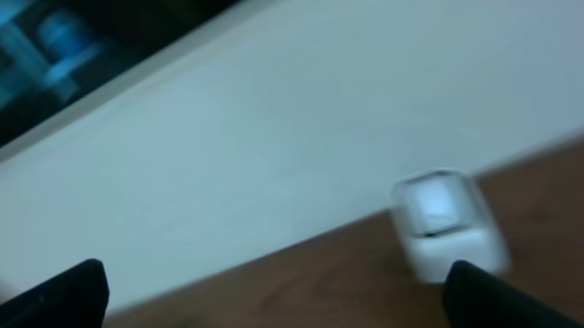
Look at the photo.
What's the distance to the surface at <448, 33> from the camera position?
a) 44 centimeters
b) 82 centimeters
a) 44 centimeters
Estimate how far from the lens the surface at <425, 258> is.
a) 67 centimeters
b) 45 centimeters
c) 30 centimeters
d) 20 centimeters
b) 45 centimeters
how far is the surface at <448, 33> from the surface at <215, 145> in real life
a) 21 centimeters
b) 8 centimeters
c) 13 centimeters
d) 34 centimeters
d) 34 centimeters
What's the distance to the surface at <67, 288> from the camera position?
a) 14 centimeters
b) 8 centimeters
b) 8 centimeters
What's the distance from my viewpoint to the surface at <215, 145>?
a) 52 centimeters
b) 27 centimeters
a) 52 centimeters
